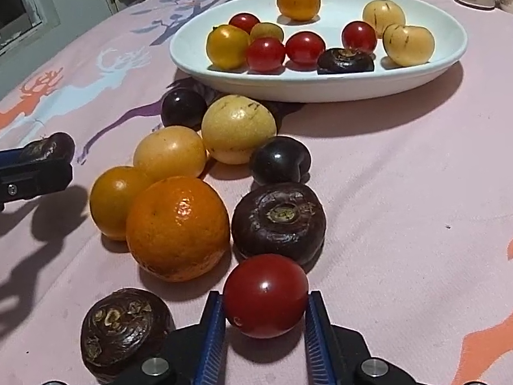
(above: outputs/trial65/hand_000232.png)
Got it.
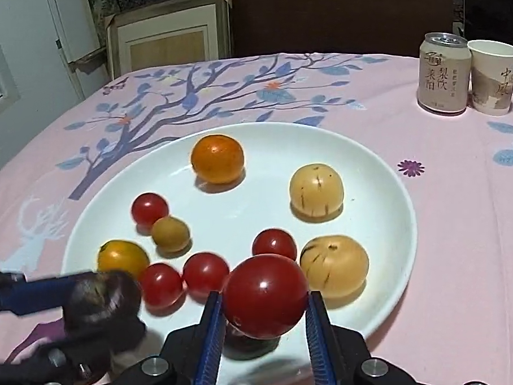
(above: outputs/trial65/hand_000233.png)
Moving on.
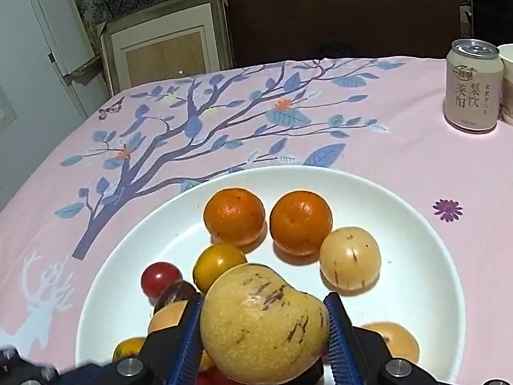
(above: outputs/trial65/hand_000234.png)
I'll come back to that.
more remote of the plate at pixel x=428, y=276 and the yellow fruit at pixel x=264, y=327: The plate.
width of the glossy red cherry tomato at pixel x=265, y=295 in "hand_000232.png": 0.03 m.
